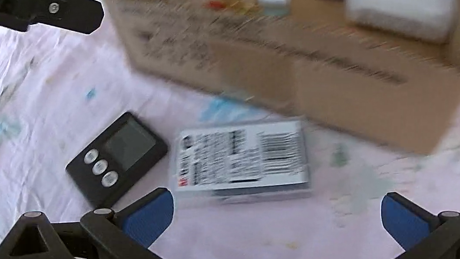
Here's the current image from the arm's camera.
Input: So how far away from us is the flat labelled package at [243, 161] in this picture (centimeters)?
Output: The depth of the flat labelled package at [243, 161] is 19.1 cm.
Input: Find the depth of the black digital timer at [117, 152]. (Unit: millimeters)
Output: From the viewpoint of this photo, the black digital timer at [117, 152] is 199 mm away.
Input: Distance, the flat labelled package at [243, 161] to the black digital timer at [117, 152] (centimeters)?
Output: A straight line from the flat labelled package at [243, 161] to the black digital timer at [117, 152] would be 8.8 cm long.
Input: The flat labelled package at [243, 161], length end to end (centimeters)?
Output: Lengthwise, the flat labelled package at [243, 161] comes in at around 8.4 cm.
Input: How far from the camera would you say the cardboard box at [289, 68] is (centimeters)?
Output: The camera is separated from the cardboard box at [289, 68] by 18.2 cm.
